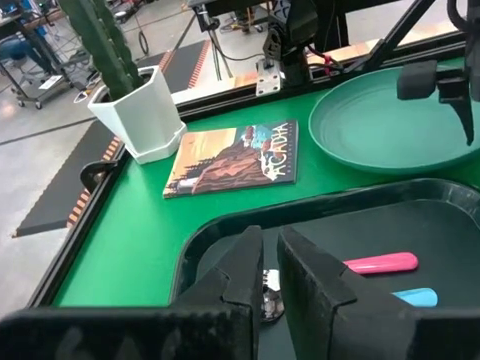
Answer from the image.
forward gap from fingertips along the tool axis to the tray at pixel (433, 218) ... 218 mm
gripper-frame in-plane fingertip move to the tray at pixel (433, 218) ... right: 198 mm / down: 99 mm
